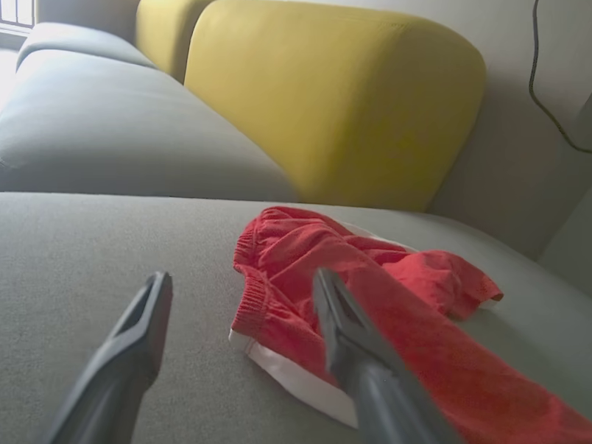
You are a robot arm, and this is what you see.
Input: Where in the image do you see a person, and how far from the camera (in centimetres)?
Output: no person in view
Input: Locate the shorts and estimate the distance from the camera (centimetres).
Output: x=432, y=353, 25.2 cm
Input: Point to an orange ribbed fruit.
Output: not found
